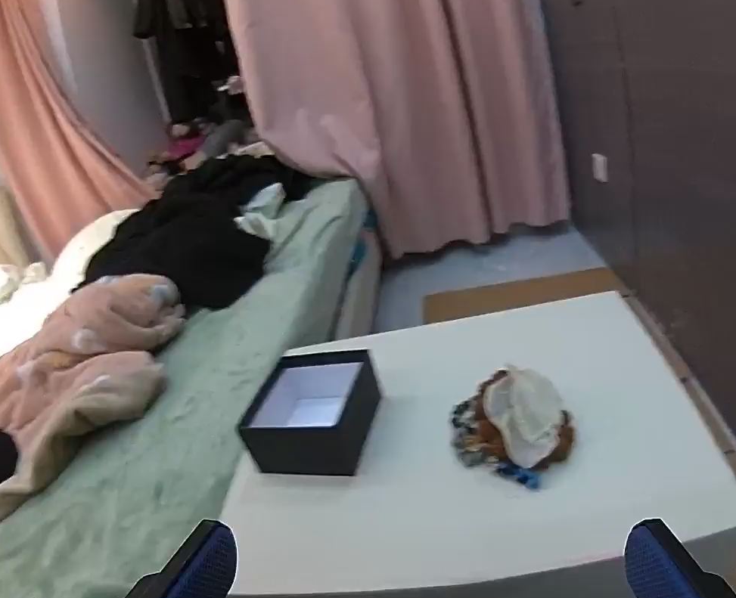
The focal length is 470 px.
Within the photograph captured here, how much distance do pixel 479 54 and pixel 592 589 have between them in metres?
1.766

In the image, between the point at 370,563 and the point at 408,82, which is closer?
the point at 370,563

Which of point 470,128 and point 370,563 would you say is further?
point 470,128

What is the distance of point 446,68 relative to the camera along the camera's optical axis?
157.7 centimetres

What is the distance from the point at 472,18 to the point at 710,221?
120.9 cm

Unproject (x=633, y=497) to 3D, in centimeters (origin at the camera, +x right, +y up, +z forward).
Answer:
(19.4, -14.0, 27.8)

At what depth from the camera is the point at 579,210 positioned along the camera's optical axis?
1.767m

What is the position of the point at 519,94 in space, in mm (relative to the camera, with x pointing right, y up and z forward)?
(546, 815, 1621)

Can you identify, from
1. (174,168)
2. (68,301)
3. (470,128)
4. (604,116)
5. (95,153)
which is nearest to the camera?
(68,301)

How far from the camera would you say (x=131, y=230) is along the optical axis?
1.280 meters

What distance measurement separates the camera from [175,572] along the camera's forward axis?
3.11 inches

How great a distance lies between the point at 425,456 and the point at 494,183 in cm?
159.4

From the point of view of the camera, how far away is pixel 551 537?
0.902ft

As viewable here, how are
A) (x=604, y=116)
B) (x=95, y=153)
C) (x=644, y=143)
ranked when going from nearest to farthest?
1. (x=644, y=143)
2. (x=604, y=116)
3. (x=95, y=153)

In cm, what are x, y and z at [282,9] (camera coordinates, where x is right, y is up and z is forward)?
(-34.5, 109.1, 147.5)

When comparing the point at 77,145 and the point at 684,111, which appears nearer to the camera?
the point at 684,111

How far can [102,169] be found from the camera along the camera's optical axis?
1889 millimetres

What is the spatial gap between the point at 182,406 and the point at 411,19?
1.571 metres

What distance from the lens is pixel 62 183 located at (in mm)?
1981

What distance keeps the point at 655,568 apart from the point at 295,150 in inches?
66.76

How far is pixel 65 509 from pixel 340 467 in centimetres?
38.8

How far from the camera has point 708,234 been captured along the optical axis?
0.785 meters

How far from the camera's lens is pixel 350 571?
11.77 inches
